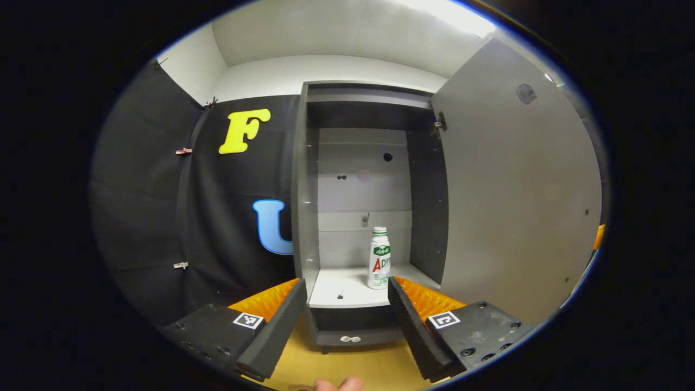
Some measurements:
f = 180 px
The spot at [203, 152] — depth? The spot at [203, 152] is at a depth of 71.5 centimeters.
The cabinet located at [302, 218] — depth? The cabinet located at [302, 218] is at a depth of 35.9 centimeters.
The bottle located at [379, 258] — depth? The bottle located at [379, 258] is at a depth of 42.8 centimeters.
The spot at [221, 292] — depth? The spot at [221, 292] is at a depth of 67.2 centimeters.
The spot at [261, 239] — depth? The spot at [261, 239] is at a depth of 75.4 centimeters.
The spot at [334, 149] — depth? The spot at [334, 149] is at a depth of 64.7 centimeters.
